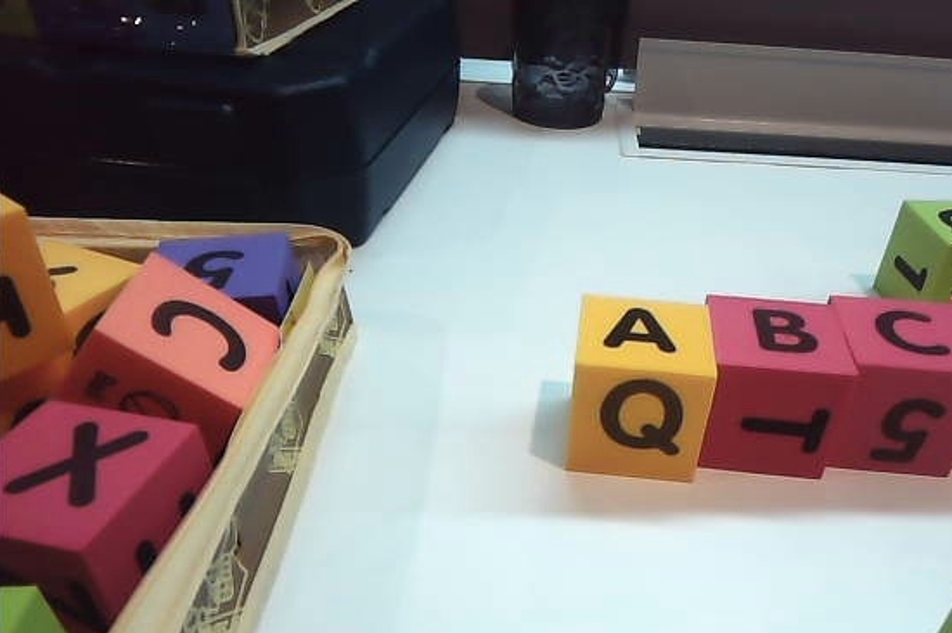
**Question:** What's the minimum gripper opening that fits around the yellow-orange block at [646, 372], in cm?
**Answer:** 4.9

